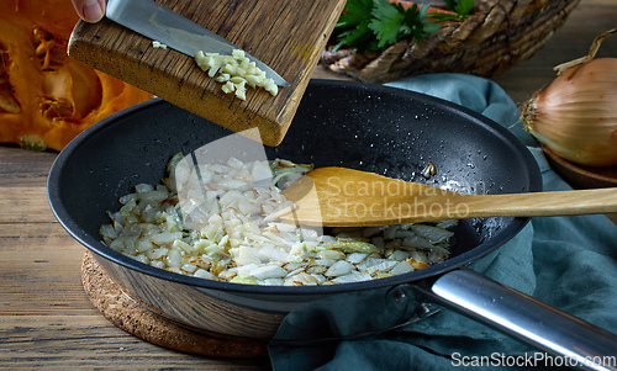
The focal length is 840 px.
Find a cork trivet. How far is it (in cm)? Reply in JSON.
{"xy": [158, 323], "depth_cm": 50.5}
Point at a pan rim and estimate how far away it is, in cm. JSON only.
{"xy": [288, 290], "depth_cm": 42.4}
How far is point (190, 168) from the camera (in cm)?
64.0
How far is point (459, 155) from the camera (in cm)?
61.0
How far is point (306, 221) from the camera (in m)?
0.584
